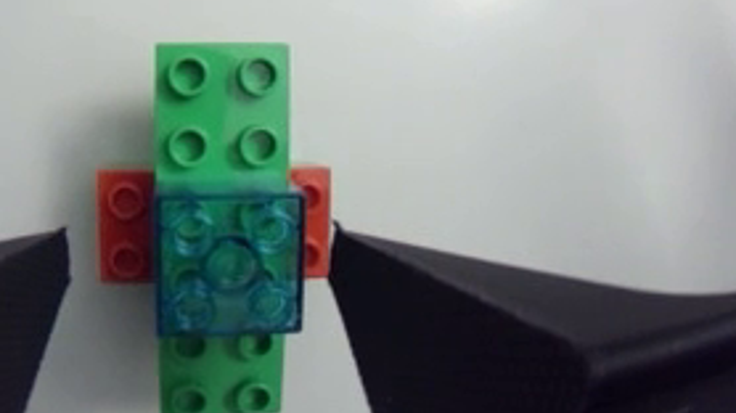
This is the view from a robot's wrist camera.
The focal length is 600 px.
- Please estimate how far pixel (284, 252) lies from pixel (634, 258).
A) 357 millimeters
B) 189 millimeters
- B) 189 millimeters
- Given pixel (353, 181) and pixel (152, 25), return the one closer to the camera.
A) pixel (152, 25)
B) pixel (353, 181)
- A) pixel (152, 25)
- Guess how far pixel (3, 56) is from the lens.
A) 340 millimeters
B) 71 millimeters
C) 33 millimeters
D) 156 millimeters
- D) 156 millimeters
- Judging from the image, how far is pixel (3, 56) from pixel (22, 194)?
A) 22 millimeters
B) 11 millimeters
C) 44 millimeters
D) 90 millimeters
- C) 44 millimeters
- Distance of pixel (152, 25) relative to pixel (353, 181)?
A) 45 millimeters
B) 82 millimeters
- B) 82 millimeters
